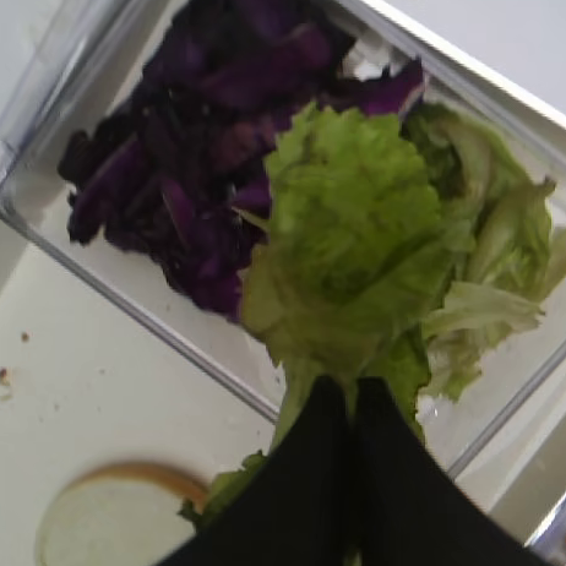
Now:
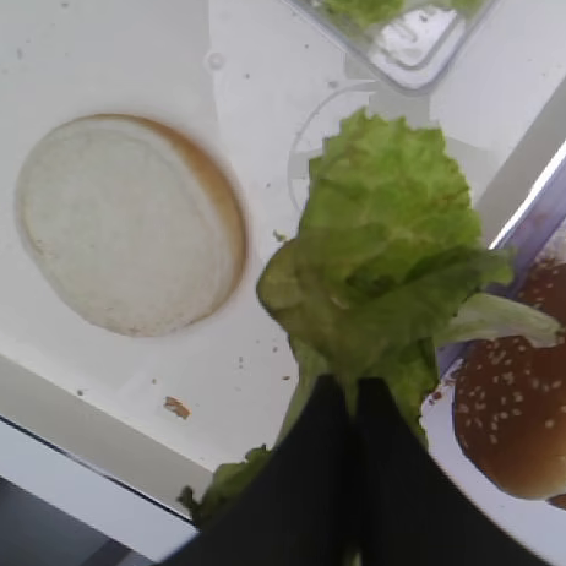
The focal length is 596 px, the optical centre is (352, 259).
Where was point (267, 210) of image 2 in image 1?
hidden
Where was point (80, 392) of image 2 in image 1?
out of view
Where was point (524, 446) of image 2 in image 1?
out of view
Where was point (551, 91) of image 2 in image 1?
[527, 453]
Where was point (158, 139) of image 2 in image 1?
[173, 495]
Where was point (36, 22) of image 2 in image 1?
[71, 380]
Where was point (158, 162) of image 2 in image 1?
[171, 514]
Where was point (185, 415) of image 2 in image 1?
out of view
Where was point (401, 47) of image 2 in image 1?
hidden
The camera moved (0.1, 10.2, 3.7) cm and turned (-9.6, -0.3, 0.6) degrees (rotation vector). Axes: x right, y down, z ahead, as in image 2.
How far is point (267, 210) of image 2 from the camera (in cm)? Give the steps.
Match in image 1: hidden, so can't triangulate
Depth: about 25.0 cm
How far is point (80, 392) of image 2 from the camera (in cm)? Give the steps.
Match in image 1: out of view, so can't triangulate
Depth: about 28.5 cm
